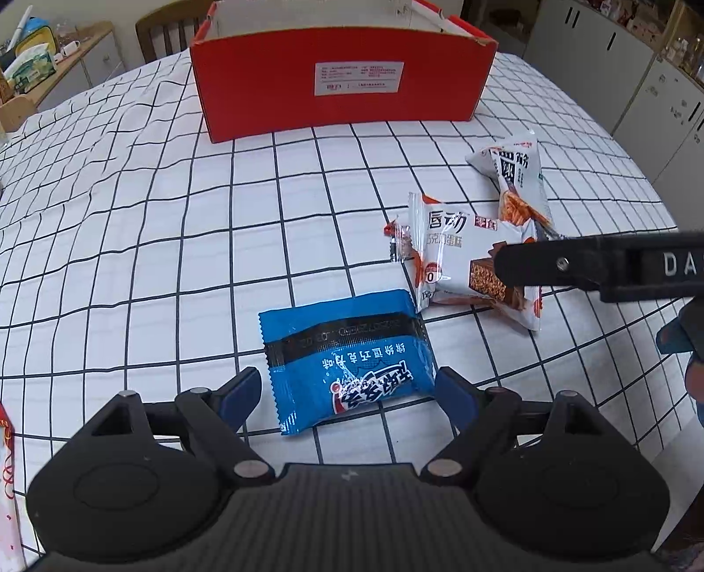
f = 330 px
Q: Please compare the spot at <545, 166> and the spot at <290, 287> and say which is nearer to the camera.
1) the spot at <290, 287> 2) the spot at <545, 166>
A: 1
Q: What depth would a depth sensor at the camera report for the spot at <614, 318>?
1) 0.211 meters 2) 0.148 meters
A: 1
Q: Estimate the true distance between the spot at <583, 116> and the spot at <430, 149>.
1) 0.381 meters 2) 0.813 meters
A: 1
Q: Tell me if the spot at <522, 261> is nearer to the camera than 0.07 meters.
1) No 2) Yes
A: 1
